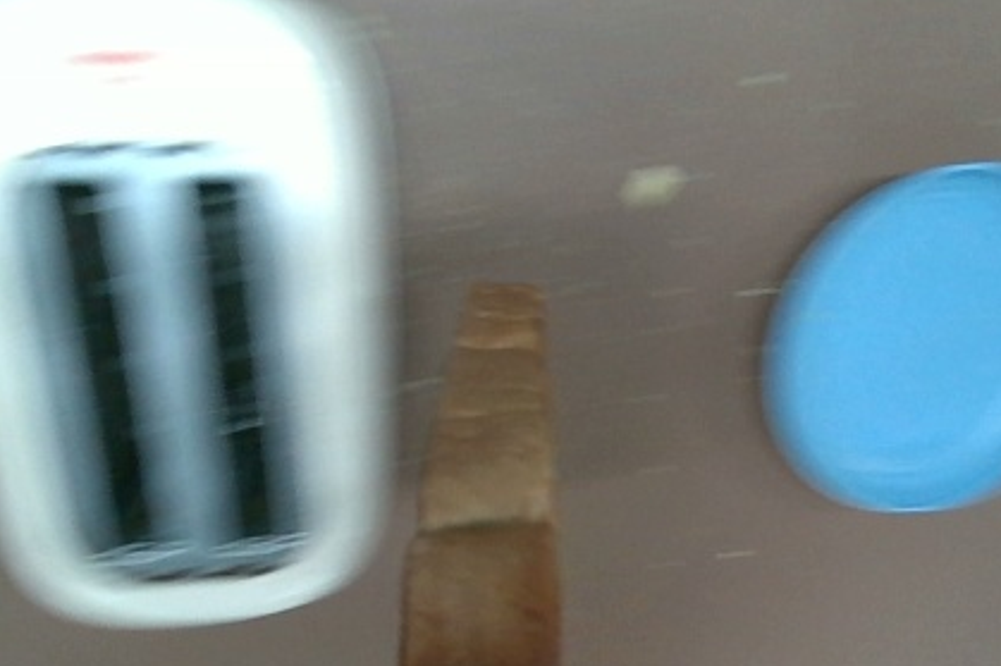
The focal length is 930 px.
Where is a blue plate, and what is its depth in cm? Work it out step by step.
Pixel: (949, 330)
Opposite edges: (947, 168), (947, 507)
Apparent span = 507 - 168 = 339 px
True span ≈ 19.5 cm
Distance from the camera = focal length × true span / apparent span = 930 × 19.5 / 339 = 53.5 cm
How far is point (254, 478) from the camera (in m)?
0.328
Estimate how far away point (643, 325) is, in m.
0.497
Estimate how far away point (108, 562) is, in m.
0.323
